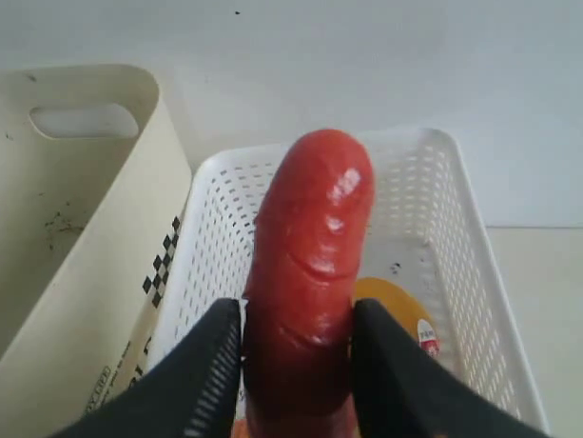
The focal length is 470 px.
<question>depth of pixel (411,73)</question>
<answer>approximately 238 millimeters</answer>
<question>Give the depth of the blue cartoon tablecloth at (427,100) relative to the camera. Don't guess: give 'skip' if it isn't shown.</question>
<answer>skip</answer>
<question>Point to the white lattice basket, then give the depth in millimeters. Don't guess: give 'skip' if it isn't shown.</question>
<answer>(448,240), 264 millimeters</answer>
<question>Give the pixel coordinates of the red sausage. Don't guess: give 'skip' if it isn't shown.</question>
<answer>(310,250)</answer>
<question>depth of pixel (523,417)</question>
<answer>approximately 163 millimeters</answer>
